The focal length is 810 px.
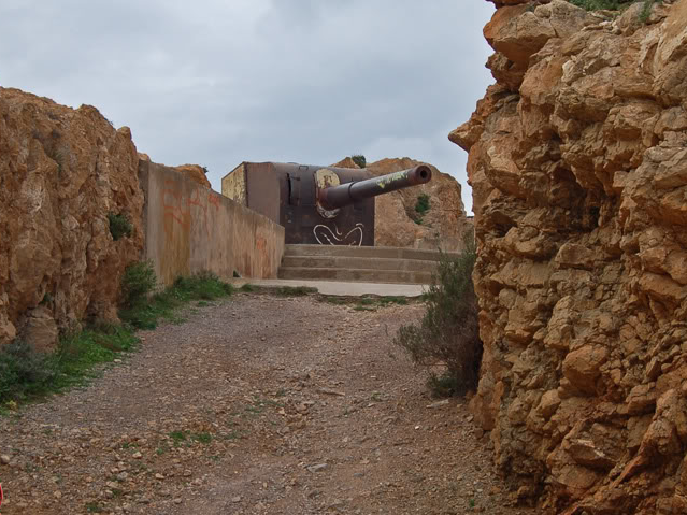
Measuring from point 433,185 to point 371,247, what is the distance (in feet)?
49.0

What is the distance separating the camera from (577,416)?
3.39m

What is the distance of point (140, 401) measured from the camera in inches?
233

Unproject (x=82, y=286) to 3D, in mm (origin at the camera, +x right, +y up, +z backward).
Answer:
(-2432, -270, -7469)

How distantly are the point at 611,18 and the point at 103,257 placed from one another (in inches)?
219

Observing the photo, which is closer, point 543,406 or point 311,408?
point 543,406

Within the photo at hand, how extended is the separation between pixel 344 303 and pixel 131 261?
3.52 metres

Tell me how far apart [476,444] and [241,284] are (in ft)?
26.2

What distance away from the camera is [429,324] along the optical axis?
6531 mm

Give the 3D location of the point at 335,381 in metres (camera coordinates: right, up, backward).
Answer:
(-0.07, -1.07, -7.03)

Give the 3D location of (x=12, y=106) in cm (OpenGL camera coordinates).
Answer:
(-276, 125, -666)

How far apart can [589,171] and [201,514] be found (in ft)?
8.61

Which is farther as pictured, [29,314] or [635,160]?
[29,314]

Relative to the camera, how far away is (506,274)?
14.4 feet

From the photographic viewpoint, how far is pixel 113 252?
8.16 m

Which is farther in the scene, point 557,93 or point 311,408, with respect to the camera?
point 311,408

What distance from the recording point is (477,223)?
4788mm

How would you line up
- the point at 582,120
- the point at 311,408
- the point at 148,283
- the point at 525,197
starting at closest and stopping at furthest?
1. the point at 582,120
2. the point at 525,197
3. the point at 311,408
4. the point at 148,283

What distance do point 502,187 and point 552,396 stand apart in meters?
1.29

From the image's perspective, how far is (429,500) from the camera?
4.25m

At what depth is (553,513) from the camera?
139 inches

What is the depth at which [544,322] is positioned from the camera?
3984mm

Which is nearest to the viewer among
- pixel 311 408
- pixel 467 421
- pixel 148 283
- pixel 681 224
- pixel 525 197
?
pixel 681 224
